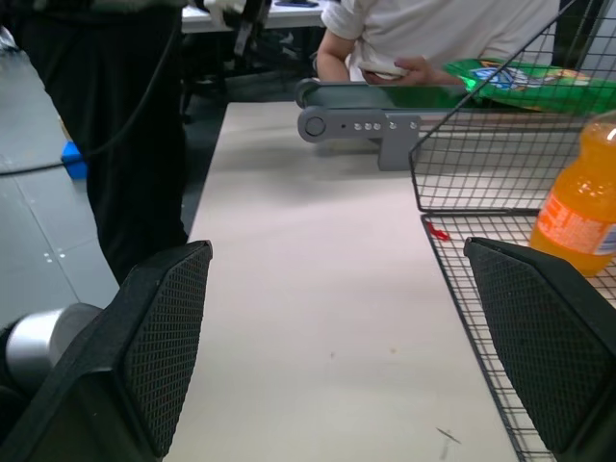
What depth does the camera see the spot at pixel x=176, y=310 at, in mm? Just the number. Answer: 76
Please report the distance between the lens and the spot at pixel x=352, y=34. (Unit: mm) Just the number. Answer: 779
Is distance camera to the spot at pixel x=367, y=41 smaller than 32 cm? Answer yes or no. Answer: no
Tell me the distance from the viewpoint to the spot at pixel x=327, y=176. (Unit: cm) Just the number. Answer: 45.2
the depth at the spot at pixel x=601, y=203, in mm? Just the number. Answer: 277
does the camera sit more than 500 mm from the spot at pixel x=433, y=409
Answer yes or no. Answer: no
